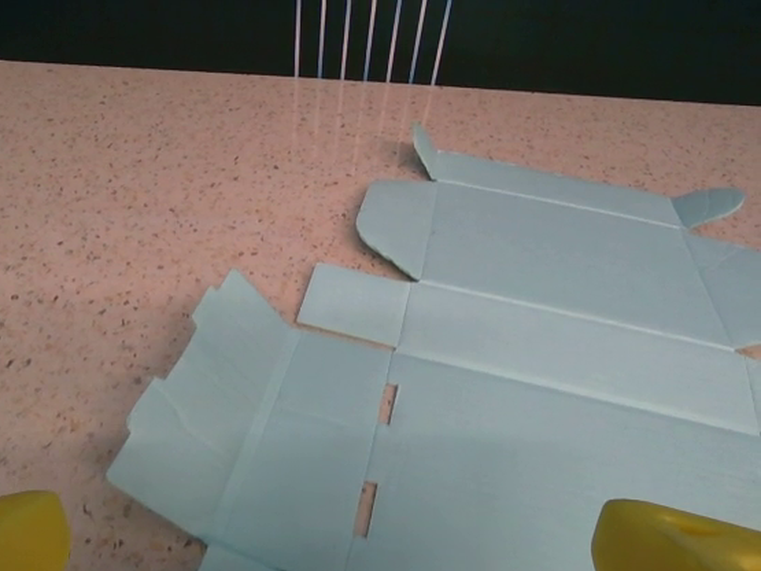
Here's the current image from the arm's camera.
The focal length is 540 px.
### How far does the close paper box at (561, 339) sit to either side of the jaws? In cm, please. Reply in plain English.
The lateral shift required before the jaws line up with the close paper box at (561, 339) is 10.4 cm right.

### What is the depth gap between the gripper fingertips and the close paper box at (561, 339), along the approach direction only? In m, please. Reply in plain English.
Measured along the approach axis, the fingertips are short of the close paper box at (561, 339) by 0.146 m.

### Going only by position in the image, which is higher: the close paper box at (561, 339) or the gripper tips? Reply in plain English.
The close paper box at (561, 339) is higher in the image.

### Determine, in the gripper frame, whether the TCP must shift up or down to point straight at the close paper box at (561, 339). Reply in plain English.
In gripper coordinates, pointing straight at the close paper box at (561, 339) requires the gripper to move down.

